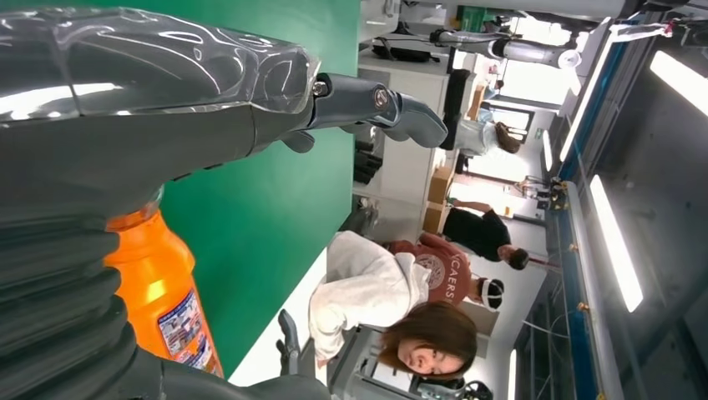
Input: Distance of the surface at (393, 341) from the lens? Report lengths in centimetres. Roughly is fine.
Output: About 101 centimetres.
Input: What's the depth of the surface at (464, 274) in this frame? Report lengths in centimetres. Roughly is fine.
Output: About 223 centimetres.
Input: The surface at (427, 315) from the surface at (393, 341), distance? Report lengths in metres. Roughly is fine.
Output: About 0.12 metres.
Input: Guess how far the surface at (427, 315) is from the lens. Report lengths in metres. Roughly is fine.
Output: About 1.01 metres.
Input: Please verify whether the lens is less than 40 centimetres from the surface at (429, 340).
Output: No.
